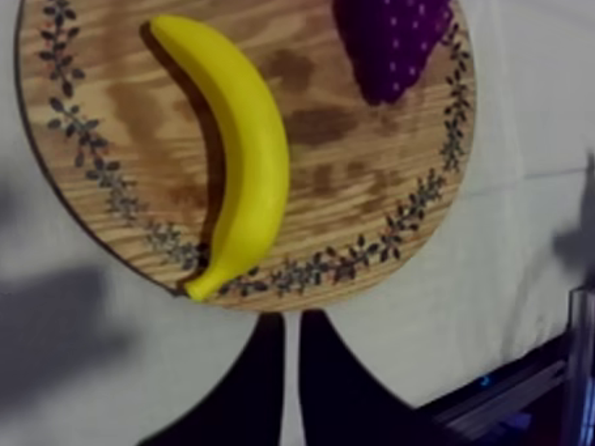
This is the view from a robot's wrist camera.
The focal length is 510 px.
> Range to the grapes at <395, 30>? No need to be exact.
Roughly 12 inches.
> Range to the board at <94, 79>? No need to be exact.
Roughly 10 inches.
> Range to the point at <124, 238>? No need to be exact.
Roughly 10 inches.
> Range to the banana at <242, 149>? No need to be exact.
Roughly 11 inches.
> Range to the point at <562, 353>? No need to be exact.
Roughly 18 inches.
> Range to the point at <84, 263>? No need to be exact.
Roughly 10 inches.
